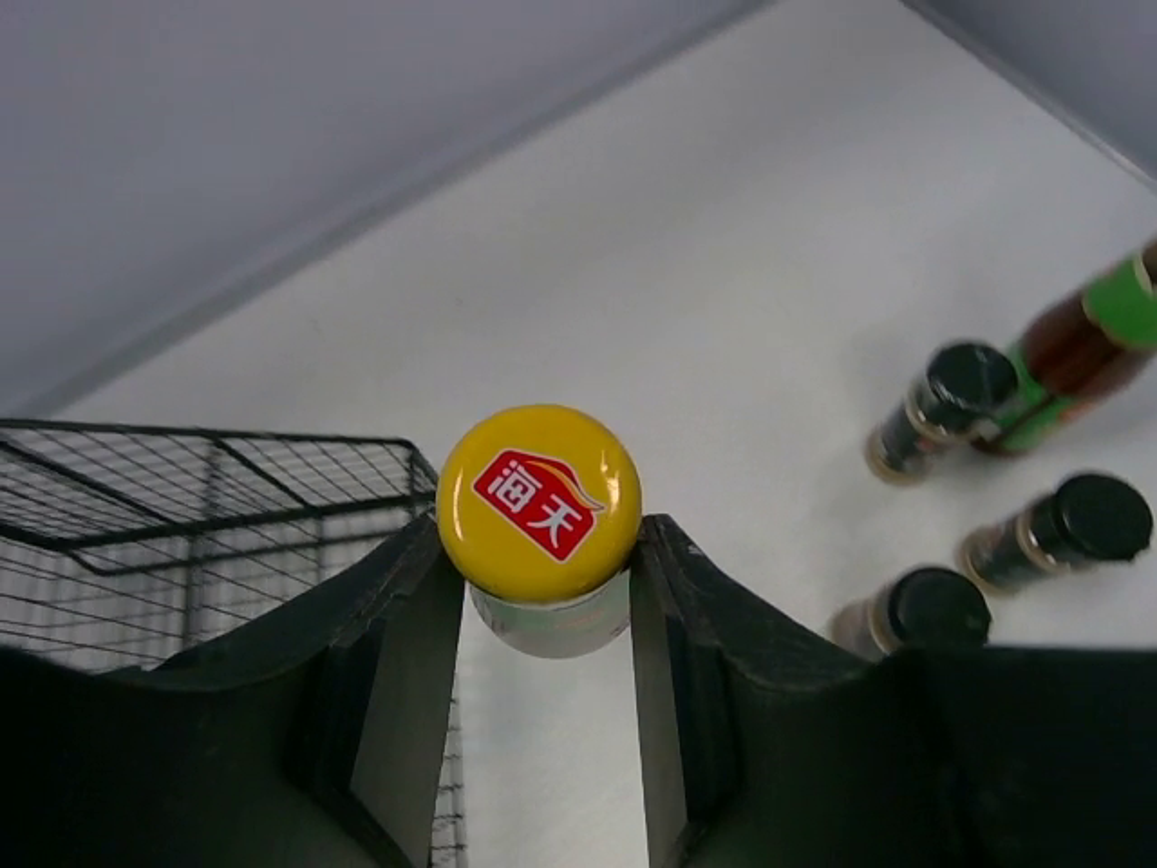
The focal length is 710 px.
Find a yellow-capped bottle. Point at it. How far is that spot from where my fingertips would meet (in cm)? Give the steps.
Where the fingertips would meet: at (544, 526), depth: about 14.9 cm
Yellow-capped bottle: at (539, 492), depth: about 10.8 cm
Ahead = object depth - fingertip depth = 10.8 - 14.9 = -4.1 cm
Right of the fingertips: about 0.1 cm
Down from the fingertips: about -1.0 cm
Distance = sqrt(ahead^2 + right^2 + down^2) = sqrt((-4.1)^2 + 0.1^2 + (-1.0)^2) = 4.2 cm
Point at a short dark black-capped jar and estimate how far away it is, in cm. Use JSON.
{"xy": [930, 606], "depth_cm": 29.1}
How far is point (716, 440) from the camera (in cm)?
43.4
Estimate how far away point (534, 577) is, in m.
0.104
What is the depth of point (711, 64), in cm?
54.7
